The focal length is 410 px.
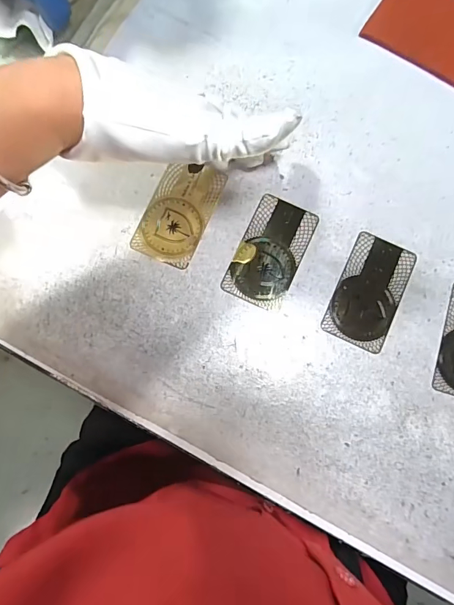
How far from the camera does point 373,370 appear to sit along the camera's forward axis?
0.304 m

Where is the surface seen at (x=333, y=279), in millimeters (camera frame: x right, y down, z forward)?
(82, -18, 316)

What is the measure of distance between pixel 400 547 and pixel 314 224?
0.241 m

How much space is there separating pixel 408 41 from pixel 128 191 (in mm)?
335

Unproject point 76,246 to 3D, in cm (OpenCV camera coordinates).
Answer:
(-11.6, -4.3, 31.4)

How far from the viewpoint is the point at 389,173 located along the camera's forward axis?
33.2cm

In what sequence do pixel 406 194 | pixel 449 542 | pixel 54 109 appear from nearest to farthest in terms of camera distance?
1. pixel 54 109
2. pixel 449 542
3. pixel 406 194

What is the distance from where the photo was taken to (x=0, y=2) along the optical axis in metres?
0.342

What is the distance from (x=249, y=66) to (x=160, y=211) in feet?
0.495

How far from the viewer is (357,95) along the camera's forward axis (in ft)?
1.123

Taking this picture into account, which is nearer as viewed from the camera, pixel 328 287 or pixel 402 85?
pixel 328 287

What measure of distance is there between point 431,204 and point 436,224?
0.018m

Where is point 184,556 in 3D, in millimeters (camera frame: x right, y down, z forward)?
(-19, 114, 184)

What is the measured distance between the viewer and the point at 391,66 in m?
0.349

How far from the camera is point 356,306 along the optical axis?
313mm

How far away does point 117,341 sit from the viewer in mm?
303

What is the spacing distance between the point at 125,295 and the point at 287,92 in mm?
218

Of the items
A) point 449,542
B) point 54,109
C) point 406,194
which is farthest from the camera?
point 406,194

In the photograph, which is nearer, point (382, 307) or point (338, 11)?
point (382, 307)

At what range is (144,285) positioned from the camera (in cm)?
31.1

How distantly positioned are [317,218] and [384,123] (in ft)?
0.341

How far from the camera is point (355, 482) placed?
29.0 centimetres
